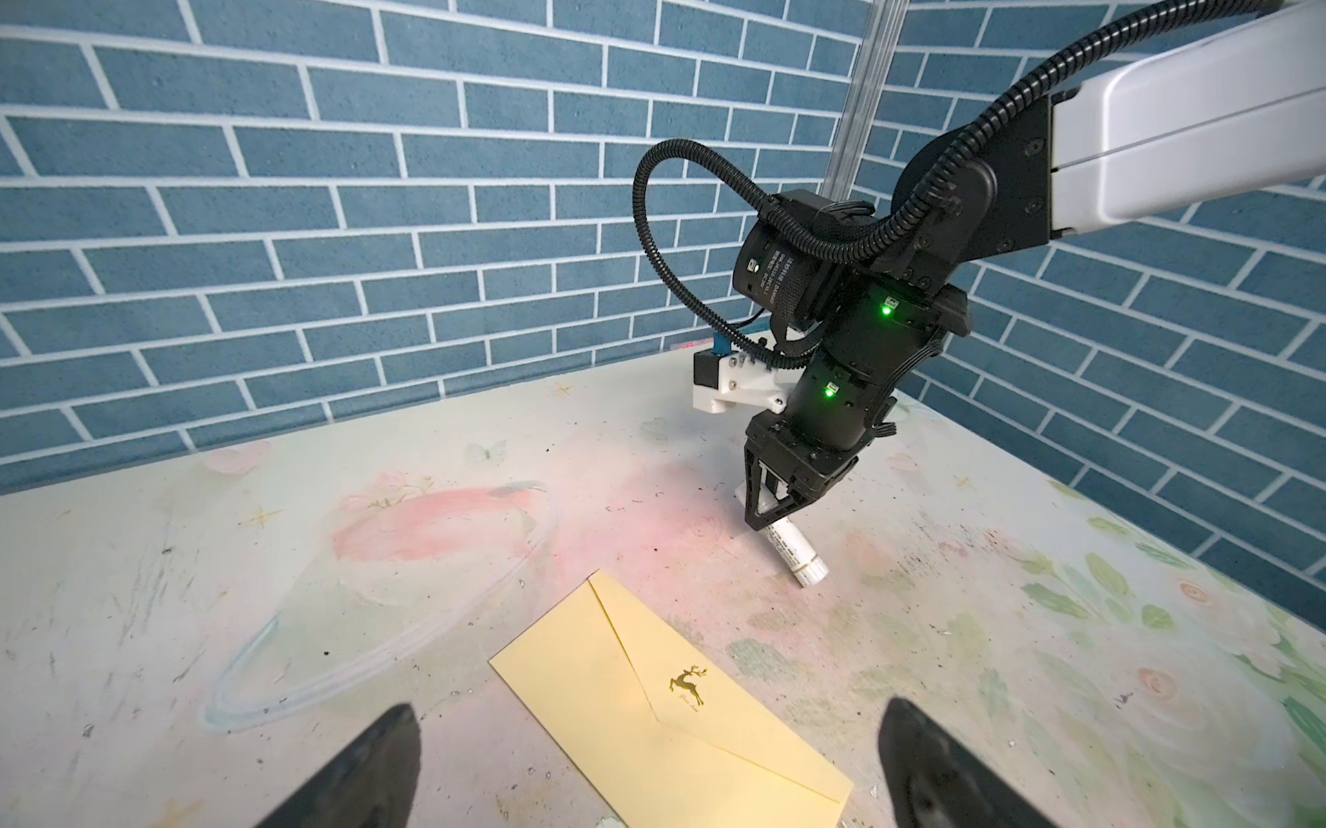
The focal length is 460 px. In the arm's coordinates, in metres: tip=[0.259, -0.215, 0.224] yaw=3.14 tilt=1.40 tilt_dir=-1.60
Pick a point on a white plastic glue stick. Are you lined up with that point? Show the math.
White plastic glue stick: pixel (784, 536)
Going straight down, the gripper lands: below the image
Gap right in the image ≈ 0.150 m
Gap up in the image ≈ 0.237 m
Image right, in the arm's axes = (cos(yaw), sin(yaw)) = (cos(3.14), sin(3.14)) = (-1.000, 0.002)
Image up, in the arm's axes = (-sin(yaw), cos(yaw)) = (-0.002, -1.000)
Move = gap right × image right + gap up × image up = 0.150 × (-1.000, 0.002) + 0.237 × (-0.002, -1.000) = (-0.150, -0.237) m
Goal = tip + move = (0.259, -0.215) + (-0.150, -0.237) = (0.109, -0.452) m
Distance to move = √((-0.150)² + (-0.237)²) = 0.280 m
Lined up (within 0.02 m)? 0.280 ≥ 0.02, so no
